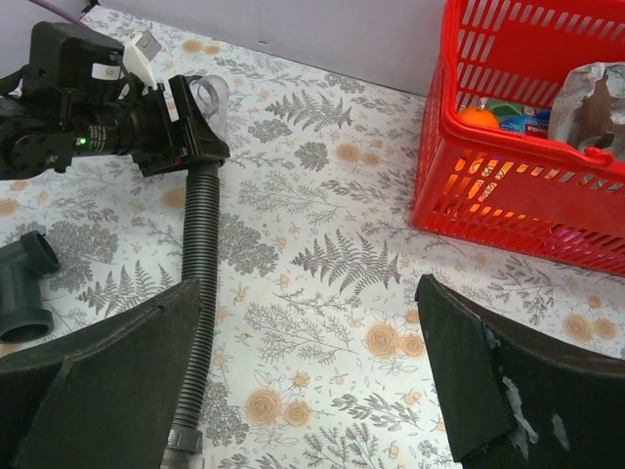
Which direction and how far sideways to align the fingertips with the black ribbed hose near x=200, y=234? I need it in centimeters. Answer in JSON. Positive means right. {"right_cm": -14.3}
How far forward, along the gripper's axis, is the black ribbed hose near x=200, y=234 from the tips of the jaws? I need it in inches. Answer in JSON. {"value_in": 9.4}
